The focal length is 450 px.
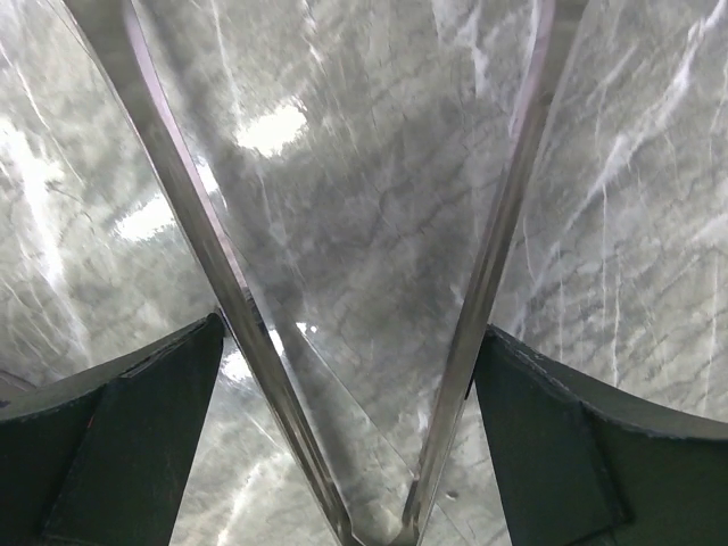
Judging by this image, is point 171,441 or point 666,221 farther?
point 666,221

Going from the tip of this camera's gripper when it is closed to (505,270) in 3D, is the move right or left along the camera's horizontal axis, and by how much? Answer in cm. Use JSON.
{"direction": "right", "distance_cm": 5.3}

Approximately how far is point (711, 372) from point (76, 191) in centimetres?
22.6

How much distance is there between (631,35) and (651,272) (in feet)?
0.24

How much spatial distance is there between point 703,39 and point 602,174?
42mm

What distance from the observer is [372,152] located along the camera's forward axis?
0.13m

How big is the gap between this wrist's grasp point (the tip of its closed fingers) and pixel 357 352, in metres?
0.01

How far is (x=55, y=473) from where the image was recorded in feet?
0.23

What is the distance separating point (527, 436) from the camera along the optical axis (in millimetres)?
98

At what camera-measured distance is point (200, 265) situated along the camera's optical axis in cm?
14.5

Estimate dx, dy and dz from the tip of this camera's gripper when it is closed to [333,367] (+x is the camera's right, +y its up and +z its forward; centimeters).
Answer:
(-0.4, -1.5, 1.0)

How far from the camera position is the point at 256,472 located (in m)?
0.18

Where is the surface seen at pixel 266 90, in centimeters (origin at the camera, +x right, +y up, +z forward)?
(-2.7, 5.3, 12.6)

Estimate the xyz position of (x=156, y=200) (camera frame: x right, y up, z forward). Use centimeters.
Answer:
(-6.4, 2.3, 13.7)

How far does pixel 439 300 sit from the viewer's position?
15.0 cm

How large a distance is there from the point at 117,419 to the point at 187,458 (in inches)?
1.64

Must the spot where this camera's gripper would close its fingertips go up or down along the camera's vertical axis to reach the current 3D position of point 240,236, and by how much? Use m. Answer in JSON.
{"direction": "up", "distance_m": 0.030}

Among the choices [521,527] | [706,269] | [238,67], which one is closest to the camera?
[521,527]

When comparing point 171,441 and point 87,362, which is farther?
point 87,362

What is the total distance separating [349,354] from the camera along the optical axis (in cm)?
15.7

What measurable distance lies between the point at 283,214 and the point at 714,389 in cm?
16.9

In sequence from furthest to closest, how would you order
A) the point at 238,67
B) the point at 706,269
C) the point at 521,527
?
the point at 706,269
the point at 238,67
the point at 521,527

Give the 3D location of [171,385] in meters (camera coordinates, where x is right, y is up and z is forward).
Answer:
(-0.048, -0.028, 0.112)

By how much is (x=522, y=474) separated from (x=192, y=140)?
0.12m

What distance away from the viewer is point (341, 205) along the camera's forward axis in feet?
0.45

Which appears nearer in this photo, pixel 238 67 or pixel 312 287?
pixel 238 67

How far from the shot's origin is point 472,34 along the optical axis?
0.12m
